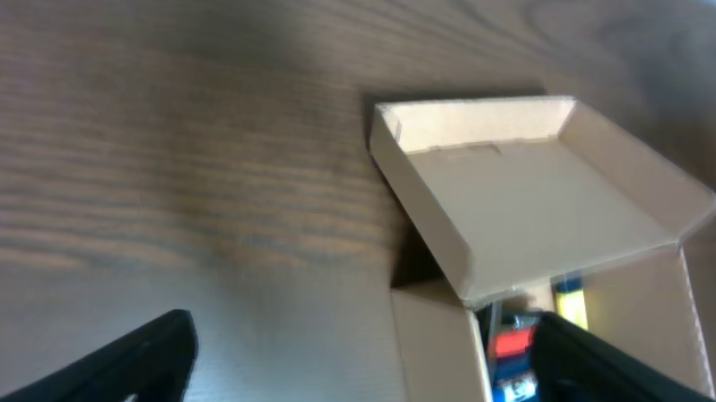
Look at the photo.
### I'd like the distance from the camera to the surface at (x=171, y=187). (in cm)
Approx. 24.0 centimetres.

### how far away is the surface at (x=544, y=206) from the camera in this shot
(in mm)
Approx. 269 millimetres.

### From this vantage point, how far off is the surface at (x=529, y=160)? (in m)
Approx. 0.314 metres.

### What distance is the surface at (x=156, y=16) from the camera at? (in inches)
Approx. 9.8 inches.

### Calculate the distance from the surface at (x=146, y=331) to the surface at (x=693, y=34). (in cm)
Approx. 68.0 centimetres.

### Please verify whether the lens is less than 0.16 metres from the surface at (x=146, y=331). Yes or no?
Yes.

